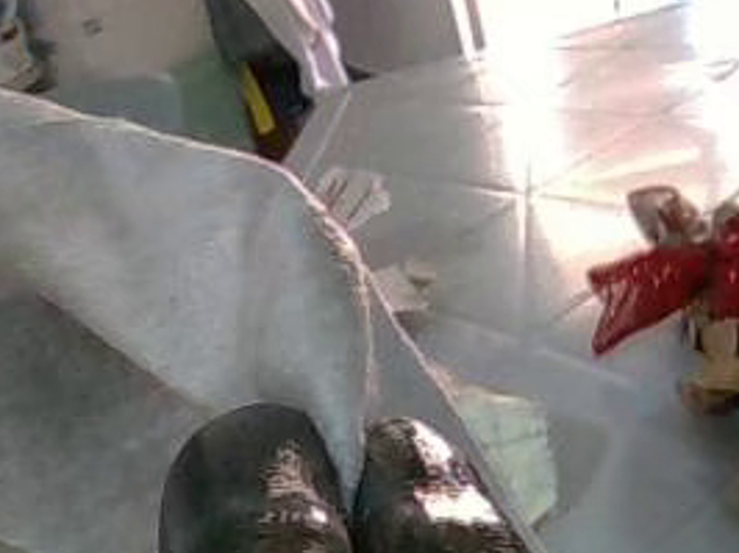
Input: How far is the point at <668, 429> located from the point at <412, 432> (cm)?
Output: Approximately 26.2 centimetres.
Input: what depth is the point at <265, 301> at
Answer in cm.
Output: 10.1 centimetres from the camera.
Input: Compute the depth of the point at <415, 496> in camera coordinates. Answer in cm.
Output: The point at <415, 496> sits about 7.9 centimetres away.
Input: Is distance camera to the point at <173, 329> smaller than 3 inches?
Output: No.
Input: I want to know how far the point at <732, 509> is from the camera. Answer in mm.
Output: About 294 millimetres from the camera.
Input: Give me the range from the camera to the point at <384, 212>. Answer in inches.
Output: 24.1 inches or so.
